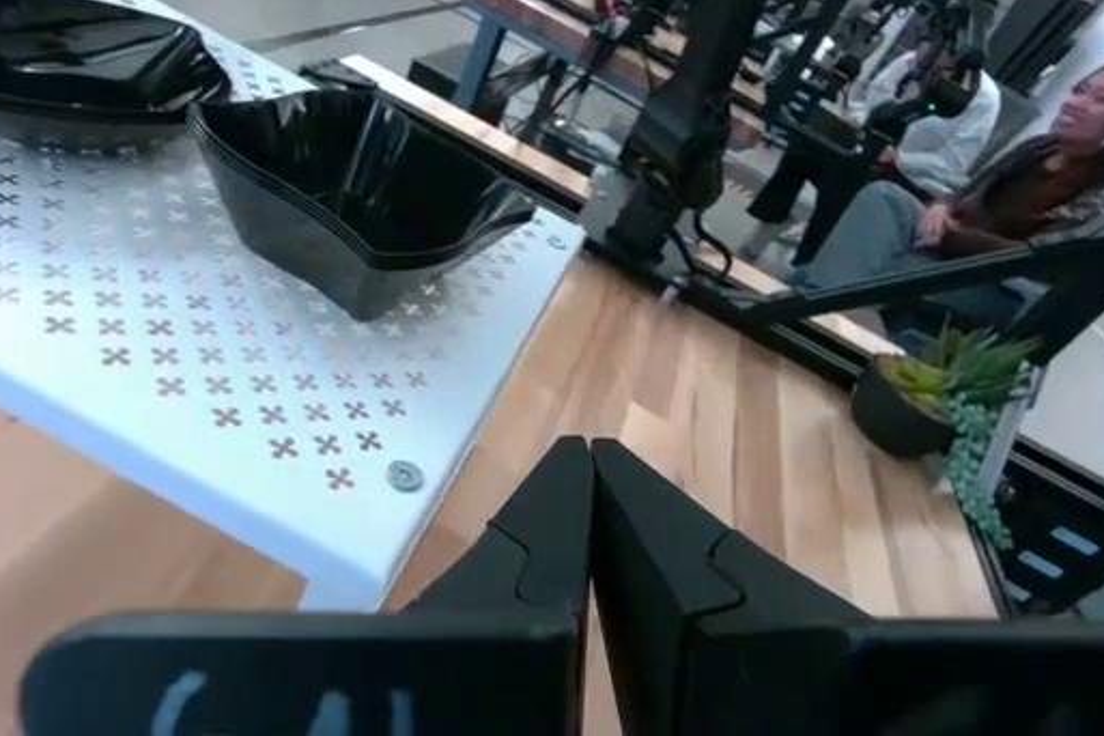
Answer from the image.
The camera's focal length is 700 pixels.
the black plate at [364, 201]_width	9.2 cm
